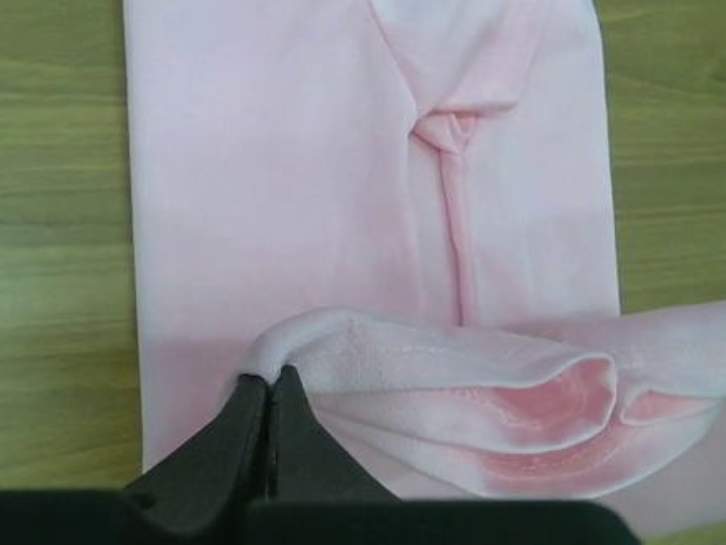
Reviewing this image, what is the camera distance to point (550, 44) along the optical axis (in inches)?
12.90

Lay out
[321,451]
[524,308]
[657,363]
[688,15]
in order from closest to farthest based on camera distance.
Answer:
[321,451]
[657,363]
[524,308]
[688,15]

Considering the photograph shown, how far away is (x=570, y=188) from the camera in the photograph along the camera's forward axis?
0.333 m

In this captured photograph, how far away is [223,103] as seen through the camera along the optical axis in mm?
261

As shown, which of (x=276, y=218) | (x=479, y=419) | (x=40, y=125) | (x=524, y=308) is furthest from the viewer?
(x=524, y=308)

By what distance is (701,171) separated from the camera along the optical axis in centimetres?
37.4

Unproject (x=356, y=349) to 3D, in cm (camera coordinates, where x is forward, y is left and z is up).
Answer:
(15.6, 0.2, -1.8)

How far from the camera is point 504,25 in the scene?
0.282 metres

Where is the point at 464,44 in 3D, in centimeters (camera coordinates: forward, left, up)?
(27.7, -4.1, 9.4)

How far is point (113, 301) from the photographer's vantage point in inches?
9.33

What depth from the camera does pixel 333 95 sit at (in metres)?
0.280

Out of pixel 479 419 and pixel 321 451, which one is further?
pixel 479 419

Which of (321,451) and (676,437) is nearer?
(321,451)

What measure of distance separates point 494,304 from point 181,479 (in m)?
0.243

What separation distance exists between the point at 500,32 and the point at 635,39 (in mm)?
117

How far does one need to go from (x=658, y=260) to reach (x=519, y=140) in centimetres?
10.4

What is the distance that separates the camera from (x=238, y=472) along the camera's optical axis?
8.4cm

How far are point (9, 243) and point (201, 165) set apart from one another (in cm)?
7.8

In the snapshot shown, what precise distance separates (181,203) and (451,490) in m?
0.149

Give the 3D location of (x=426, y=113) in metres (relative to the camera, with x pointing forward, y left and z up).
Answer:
(0.285, -0.026, 0.068)

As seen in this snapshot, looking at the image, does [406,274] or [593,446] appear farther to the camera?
[406,274]

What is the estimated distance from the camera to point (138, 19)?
0.815ft

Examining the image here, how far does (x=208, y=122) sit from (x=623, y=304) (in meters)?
0.226
